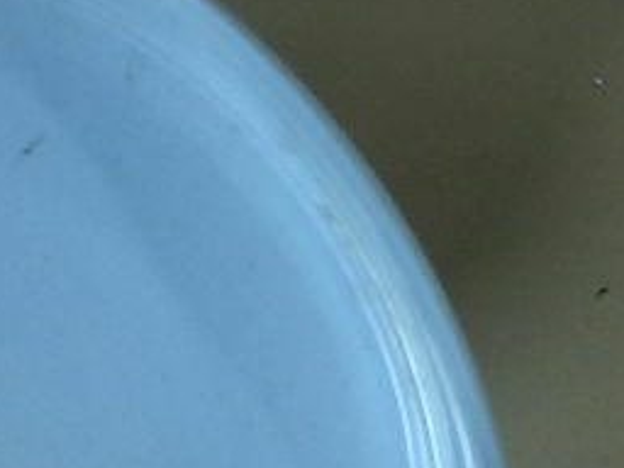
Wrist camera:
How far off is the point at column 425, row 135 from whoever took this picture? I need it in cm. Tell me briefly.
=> Looking through the camera, the point at column 425, row 135 is about 23.5 cm away.
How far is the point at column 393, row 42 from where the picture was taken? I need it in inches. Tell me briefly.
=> In camera coordinates, the point at column 393, row 42 has a depth of 9.0 in.
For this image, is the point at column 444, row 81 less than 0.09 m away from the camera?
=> no
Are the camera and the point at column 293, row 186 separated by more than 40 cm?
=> no
